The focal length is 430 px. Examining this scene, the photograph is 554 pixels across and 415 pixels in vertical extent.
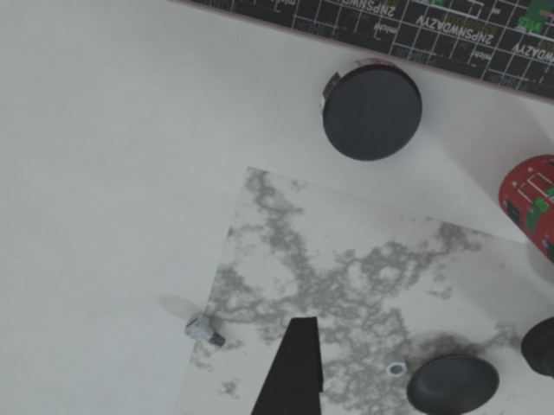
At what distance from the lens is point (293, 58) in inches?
14.63

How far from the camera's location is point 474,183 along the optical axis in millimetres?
430

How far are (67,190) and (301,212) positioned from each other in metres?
0.24

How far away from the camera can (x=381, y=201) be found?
0.44 m

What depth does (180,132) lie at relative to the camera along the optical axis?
0.41 m

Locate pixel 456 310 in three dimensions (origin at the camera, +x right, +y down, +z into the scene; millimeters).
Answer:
(216, 124, 511)

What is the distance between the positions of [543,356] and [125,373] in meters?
0.53

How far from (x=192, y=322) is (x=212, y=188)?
0.17 metres

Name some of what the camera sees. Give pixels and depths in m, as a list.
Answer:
- bolt (202,330): 0.491 m
- nut (395,365): 0.537 m
- bowl (452,385): 0.569 m
- can (370,109): 0.358 m

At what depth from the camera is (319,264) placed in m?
0.48

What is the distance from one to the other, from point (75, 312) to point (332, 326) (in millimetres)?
313

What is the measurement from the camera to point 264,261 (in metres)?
0.48

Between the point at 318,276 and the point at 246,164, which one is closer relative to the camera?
the point at 246,164

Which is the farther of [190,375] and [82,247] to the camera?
[190,375]

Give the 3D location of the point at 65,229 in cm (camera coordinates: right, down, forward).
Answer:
(-22.7, 2.4, 45.8)

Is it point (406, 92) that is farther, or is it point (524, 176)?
point (524, 176)

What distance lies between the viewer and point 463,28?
3.099ft

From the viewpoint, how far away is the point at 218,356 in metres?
0.55
